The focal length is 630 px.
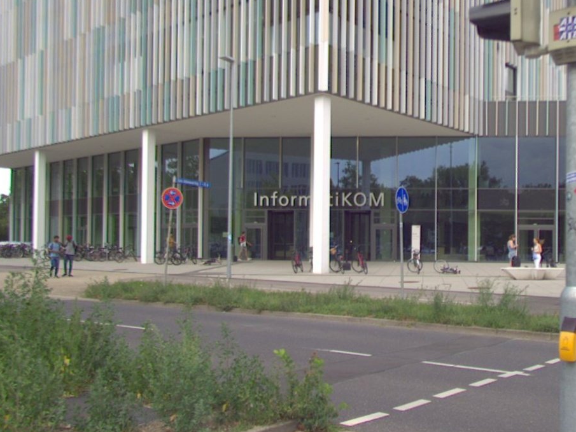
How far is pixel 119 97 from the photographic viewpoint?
41.0 meters

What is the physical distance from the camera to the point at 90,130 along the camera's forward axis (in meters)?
43.5

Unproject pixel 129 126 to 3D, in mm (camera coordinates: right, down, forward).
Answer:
(-9358, -5234, 39978)

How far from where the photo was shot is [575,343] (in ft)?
31.8

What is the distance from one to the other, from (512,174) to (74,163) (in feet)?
116

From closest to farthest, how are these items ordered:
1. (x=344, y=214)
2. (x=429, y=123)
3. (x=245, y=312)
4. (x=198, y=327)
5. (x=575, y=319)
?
(x=575, y=319)
(x=198, y=327)
(x=245, y=312)
(x=429, y=123)
(x=344, y=214)

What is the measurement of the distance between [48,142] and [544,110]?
3423 cm

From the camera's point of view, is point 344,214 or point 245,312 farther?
point 344,214

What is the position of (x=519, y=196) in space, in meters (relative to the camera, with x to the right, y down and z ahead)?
(14.55, -1.20, 38.38)

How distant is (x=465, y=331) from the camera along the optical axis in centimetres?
1153

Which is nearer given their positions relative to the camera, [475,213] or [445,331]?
[445,331]

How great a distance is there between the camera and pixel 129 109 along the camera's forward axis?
40.0 meters

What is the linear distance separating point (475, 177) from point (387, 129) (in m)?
6.33

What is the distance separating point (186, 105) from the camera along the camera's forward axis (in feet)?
119

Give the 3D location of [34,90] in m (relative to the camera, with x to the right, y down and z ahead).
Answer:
(-18.23, -8.85, 49.48)

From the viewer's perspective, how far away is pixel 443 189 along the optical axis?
3924cm

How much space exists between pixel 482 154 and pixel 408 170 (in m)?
4.71

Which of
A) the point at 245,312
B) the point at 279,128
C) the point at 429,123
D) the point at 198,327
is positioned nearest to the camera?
the point at 198,327

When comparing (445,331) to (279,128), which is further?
(279,128)

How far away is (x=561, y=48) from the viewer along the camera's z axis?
2.74 metres

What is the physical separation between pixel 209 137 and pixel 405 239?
553 inches

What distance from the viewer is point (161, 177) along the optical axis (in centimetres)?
4640

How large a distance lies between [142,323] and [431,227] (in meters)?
28.5
